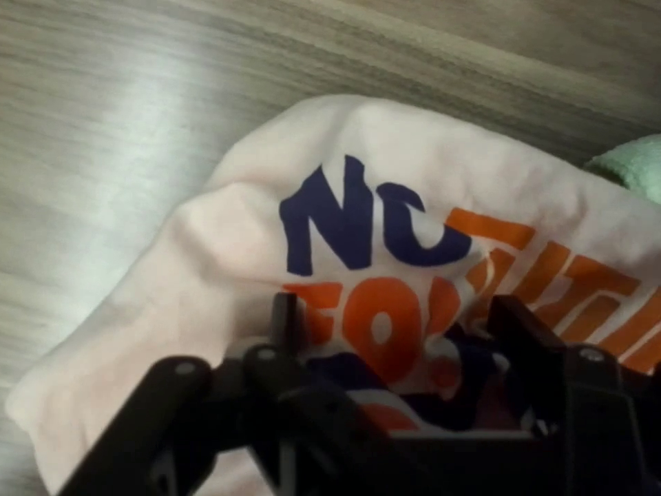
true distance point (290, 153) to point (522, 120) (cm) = 9.9
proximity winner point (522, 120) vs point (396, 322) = point (396, 322)
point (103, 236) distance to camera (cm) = 19.1
